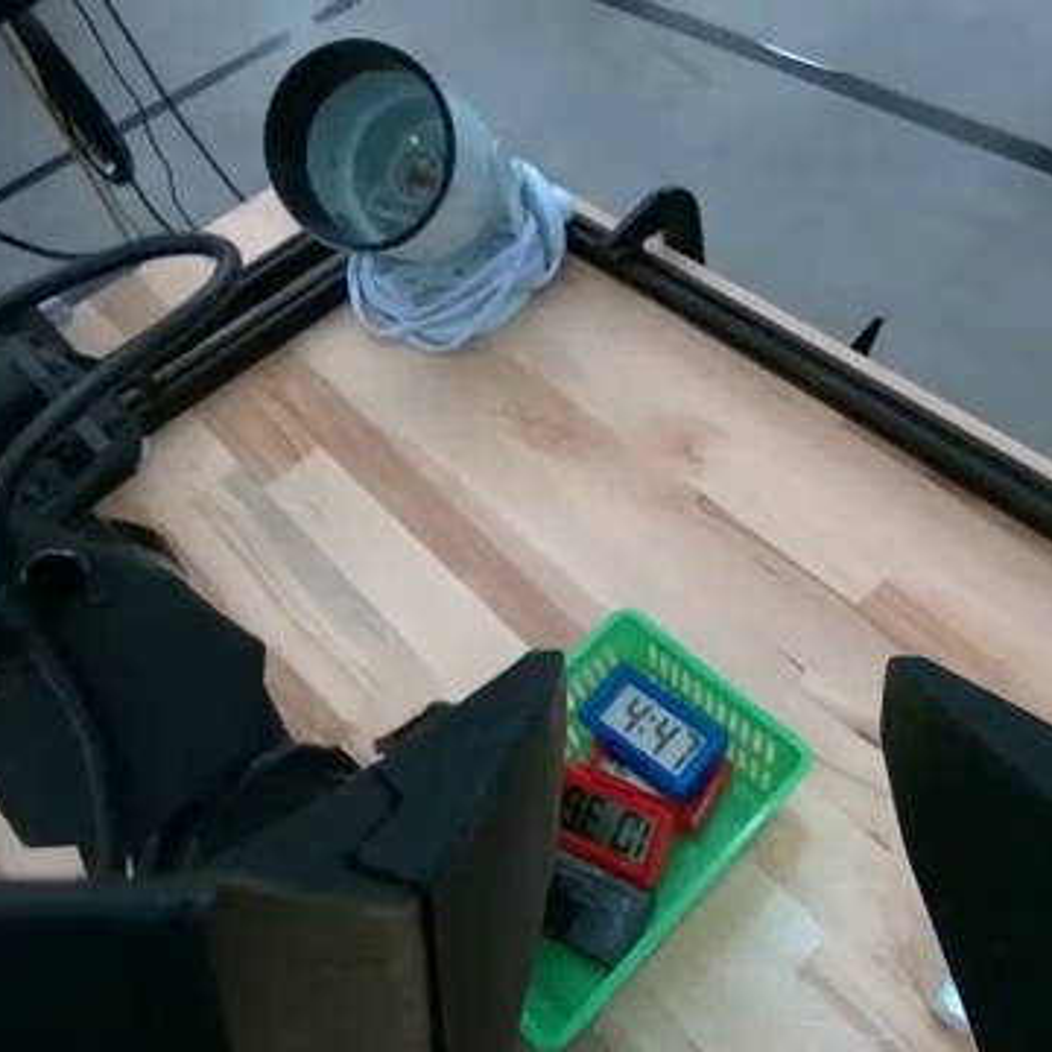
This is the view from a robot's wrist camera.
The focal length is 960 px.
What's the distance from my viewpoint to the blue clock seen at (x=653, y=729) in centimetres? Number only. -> 43.2
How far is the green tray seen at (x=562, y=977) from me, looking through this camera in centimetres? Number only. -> 40.3
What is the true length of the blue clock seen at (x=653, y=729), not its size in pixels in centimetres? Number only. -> 6.5
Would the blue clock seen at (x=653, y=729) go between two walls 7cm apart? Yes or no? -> Yes.
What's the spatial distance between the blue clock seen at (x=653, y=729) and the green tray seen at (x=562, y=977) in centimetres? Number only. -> 11.1
